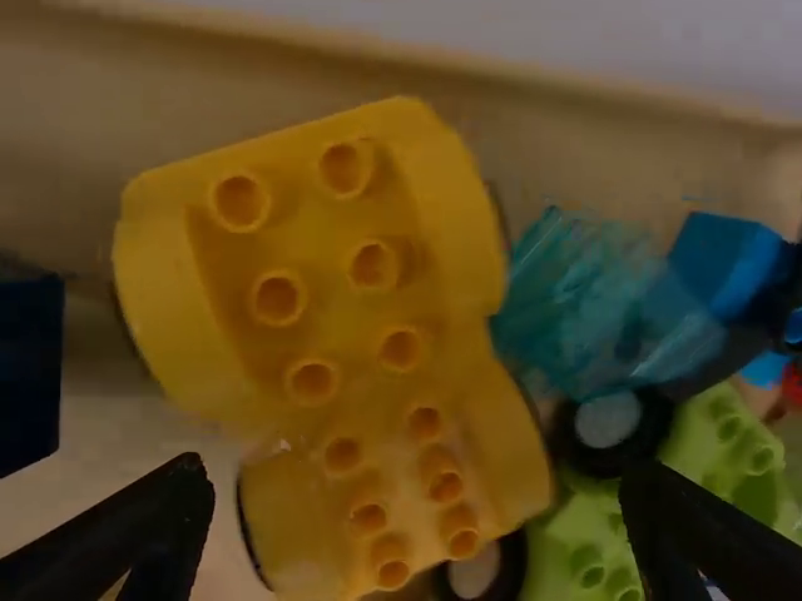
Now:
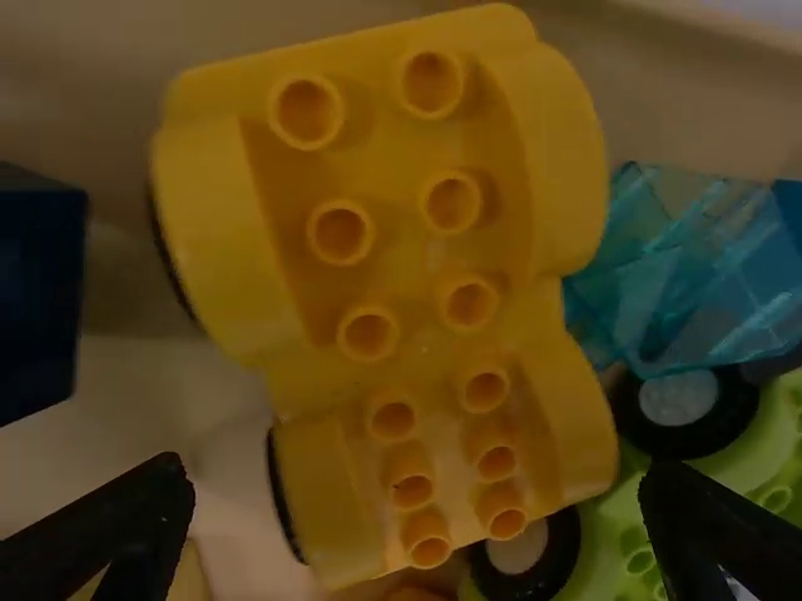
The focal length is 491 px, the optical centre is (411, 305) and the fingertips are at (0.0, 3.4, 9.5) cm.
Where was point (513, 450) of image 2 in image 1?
[458, 475]
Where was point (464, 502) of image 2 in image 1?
[419, 527]
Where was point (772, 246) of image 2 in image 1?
[665, 279]
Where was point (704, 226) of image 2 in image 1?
[608, 263]
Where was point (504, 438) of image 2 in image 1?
[449, 465]
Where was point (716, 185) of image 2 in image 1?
[612, 228]
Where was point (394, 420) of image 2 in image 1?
[342, 456]
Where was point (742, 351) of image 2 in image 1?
[660, 372]
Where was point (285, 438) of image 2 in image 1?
[248, 477]
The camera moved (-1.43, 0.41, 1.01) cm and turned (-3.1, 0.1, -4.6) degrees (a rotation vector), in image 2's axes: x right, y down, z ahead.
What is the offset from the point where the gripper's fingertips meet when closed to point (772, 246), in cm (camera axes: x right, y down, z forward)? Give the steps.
Match in image 1: (665, 279)
Lens distortion: small
Without the rotation = (665, 279) rotated by (3.1, -0.1, 4.6) degrees = (667, 273)
Shift in x = 667 - 772 = -105 px
Pixels from centre = 667 - 411 = 256 px
Depth = (focal length * move right - pixels from centre * move ahead) / shift = (491 * (-1.43) - 256 * 1.01) / (-105) = (-702.13 - 258.56) / (-105) = -960.69 / (-105) = 9.1 cm
Right of the camera = (x - centre x) * depth / focal length = (772 - 411) * 9.1 / 491 = 6.7 cm
Down from the camera = (y - centre y) * depth / focal length = (246 - 305) * 9.1 / 491 = -1.1 cm
From the fingertips = (right, down, depth) - fingertips = (6.7, -1.1, 9.1) - (0.0, 3.4, 9.5) = (6.7, -4.5, -0.4) cm
Between the fingers? no
